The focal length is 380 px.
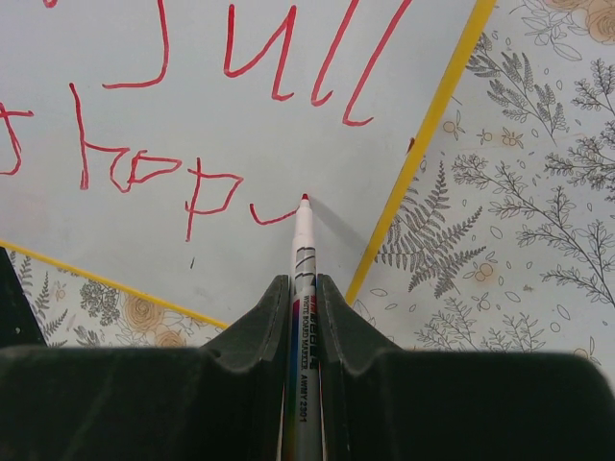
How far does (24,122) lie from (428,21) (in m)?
0.211

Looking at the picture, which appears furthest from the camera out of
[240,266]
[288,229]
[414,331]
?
[414,331]

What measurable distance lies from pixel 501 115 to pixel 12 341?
47.5 cm

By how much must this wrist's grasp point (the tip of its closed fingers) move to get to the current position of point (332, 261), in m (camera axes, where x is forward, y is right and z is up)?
(0.049, 0.015, 0.005)

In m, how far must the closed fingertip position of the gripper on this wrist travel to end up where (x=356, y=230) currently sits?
0.048

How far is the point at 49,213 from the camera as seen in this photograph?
24.0cm

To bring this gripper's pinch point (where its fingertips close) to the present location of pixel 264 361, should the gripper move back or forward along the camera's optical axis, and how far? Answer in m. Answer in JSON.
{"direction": "back", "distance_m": 0.079}

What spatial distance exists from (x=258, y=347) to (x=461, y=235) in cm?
22.3

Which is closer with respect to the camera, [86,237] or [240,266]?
[240,266]

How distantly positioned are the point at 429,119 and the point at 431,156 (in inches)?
5.34

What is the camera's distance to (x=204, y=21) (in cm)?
15.2

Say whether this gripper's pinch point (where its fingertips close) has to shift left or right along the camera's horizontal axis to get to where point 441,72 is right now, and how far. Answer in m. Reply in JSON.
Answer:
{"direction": "right", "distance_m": 0.051}

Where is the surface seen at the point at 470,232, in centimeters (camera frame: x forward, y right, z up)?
(26.6, 11.5, 0.1)

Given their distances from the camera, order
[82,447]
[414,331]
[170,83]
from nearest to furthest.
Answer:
[82,447], [170,83], [414,331]

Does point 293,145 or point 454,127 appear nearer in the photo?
point 293,145

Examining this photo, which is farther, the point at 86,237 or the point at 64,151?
the point at 86,237

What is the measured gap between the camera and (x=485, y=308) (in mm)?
259

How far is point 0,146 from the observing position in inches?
8.60

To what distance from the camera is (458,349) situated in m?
0.262

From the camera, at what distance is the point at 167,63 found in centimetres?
16.5

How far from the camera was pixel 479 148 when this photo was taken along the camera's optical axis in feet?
0.882

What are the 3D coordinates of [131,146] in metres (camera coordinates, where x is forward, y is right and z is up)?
(0.195, -0.092, 0.046)

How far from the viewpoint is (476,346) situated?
0.259 m

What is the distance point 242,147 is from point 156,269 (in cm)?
11.3

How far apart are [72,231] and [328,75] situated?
197 millimetres

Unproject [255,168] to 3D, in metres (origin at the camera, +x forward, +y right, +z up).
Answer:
(0.182, -0.025, 0.032)

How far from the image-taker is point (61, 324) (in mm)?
347
